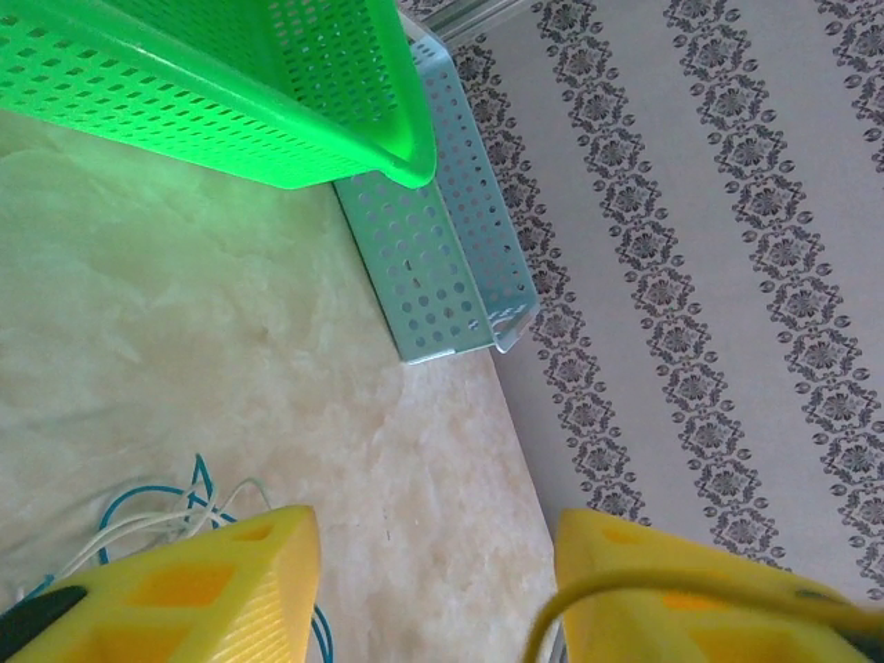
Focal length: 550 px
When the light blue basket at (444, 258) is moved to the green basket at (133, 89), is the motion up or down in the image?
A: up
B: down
A
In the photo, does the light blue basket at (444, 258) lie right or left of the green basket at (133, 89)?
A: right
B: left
A
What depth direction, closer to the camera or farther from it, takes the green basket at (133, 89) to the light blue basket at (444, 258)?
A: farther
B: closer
A
